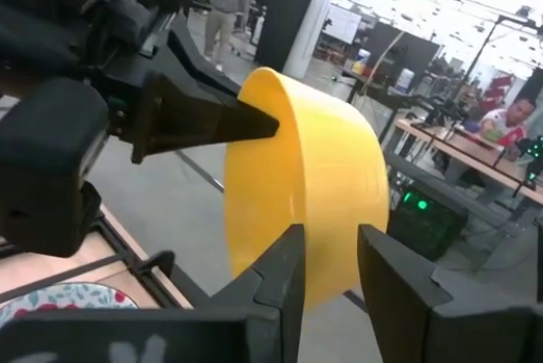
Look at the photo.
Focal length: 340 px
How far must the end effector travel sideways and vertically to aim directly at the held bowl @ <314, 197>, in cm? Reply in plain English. The horizontal and vertical correction to target the held bowl @ <314, 197> is 0.6cm to the left and 0.9cm up.
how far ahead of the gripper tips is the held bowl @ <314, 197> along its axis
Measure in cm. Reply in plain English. Looking down the gripper's axis, the fingertips are behind the held bowl @ <314, 197> by 1.0cm.
